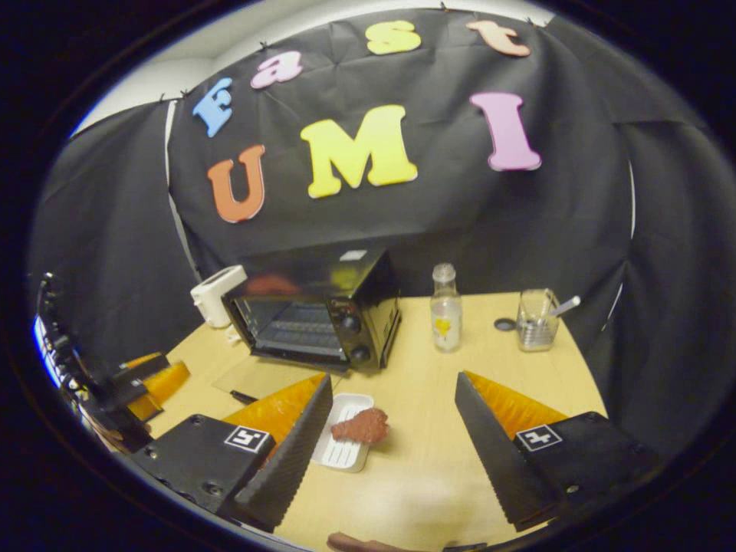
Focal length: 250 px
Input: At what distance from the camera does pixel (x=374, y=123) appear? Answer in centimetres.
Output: About 60.1 centimetres.
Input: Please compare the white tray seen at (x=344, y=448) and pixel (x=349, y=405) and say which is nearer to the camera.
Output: The white tray seen at (x=344, y=448).
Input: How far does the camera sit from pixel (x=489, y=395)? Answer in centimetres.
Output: About 9.8 centimetres.
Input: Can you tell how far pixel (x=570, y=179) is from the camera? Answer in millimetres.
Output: About 470 millimetres.
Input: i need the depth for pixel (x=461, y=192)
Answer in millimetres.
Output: About 607 millimetres.
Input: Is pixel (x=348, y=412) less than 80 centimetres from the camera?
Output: Yes.
